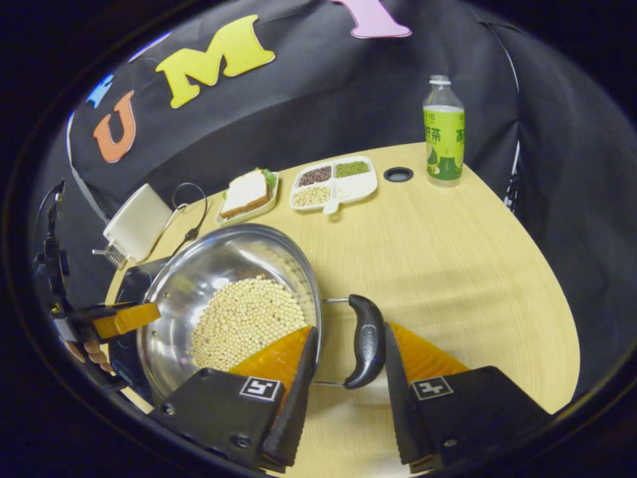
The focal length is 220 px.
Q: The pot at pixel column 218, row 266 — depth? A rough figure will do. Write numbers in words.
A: eleven inches
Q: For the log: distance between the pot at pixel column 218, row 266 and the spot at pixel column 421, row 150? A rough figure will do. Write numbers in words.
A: nineteen inches
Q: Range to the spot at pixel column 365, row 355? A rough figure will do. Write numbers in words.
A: four inches
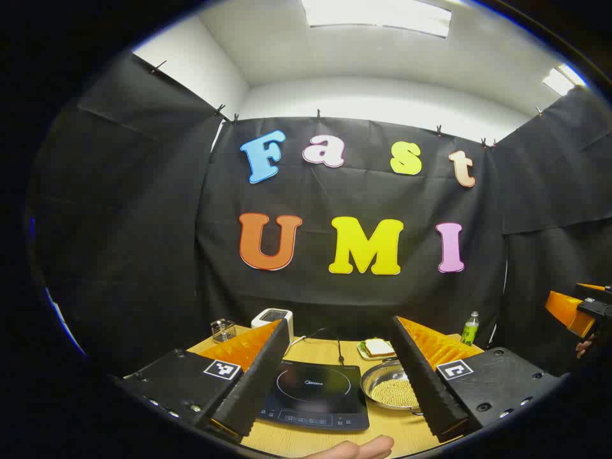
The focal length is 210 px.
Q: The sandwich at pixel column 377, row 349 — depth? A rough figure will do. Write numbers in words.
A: twenty-four inches
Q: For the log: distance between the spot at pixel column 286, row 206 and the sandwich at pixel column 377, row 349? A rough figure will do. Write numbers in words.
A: thirty-two inches
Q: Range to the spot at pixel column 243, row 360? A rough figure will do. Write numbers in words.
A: four inches
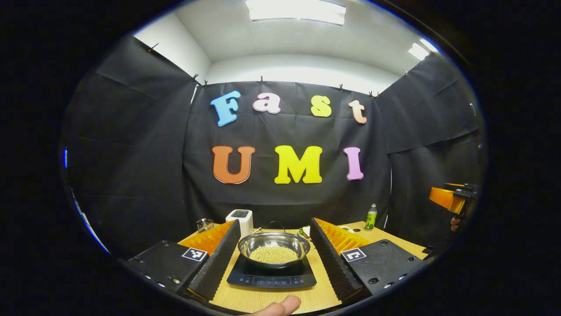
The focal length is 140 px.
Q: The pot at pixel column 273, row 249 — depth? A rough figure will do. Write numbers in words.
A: nineteen inches
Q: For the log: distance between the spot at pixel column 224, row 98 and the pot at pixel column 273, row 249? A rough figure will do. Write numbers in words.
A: forty-nine inches
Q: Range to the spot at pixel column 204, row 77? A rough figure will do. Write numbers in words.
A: sixty-four inches
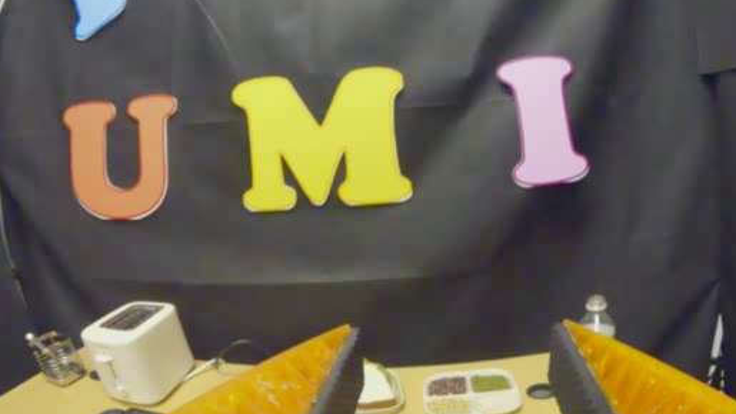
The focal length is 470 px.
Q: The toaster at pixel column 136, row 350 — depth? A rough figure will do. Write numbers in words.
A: twenty-seven inches
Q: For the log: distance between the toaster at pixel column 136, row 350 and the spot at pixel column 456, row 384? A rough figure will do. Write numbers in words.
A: twenty-two inches
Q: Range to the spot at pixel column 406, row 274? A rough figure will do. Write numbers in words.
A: thirty-eight inches
